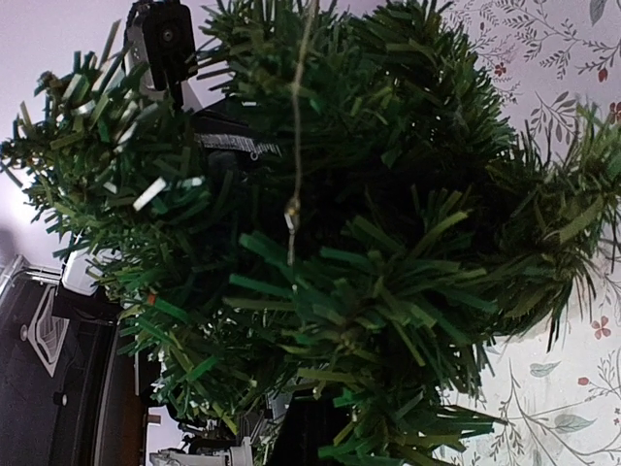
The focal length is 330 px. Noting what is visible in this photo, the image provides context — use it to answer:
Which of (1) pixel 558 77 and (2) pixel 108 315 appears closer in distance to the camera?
(1) pixel 558 77

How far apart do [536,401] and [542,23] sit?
0.294 m

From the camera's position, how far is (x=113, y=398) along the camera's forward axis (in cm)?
339.7

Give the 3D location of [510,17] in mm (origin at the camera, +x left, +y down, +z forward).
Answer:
(-184, -197, 223)

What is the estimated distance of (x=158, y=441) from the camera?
2.627m

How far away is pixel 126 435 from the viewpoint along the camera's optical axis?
320.4 centimetres

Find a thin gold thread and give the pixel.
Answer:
(298, 117)

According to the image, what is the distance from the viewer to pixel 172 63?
0.167 m

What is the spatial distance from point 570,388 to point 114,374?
4773 millimetres

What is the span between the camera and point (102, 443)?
3.004 metres

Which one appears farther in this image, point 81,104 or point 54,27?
point 54,27

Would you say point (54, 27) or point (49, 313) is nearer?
point (54, 27)

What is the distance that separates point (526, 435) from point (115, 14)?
2.357 feet

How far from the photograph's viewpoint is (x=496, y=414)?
0.669 feet

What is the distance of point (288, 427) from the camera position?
70mm

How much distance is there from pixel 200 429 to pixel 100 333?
227.1 centimetres

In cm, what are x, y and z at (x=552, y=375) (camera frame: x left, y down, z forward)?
(-16.3, 9.7, 16.8)

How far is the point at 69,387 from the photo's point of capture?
10.436 feet
